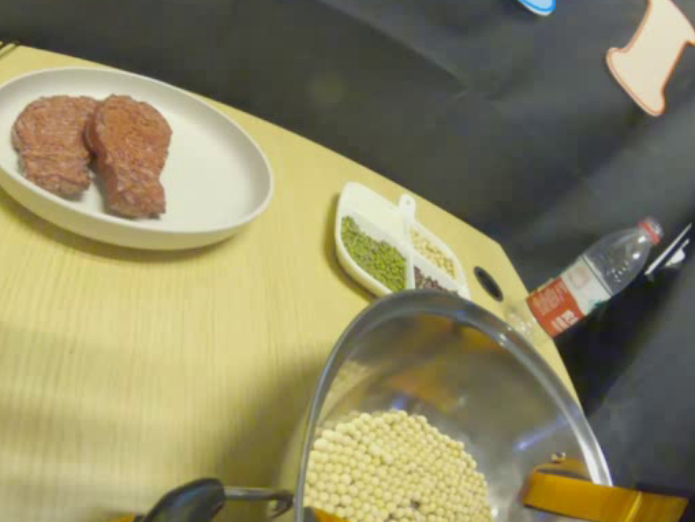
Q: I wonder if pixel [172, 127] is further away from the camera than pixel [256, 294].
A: yes
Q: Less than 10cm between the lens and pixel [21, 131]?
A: no
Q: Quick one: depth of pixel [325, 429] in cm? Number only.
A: 20.4
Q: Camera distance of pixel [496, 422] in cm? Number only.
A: 27.4
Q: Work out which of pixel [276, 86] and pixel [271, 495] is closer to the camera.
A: pixel [271, 495]
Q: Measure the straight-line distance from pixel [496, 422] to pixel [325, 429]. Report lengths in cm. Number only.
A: 14.0
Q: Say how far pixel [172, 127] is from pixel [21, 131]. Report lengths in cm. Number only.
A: 14.1
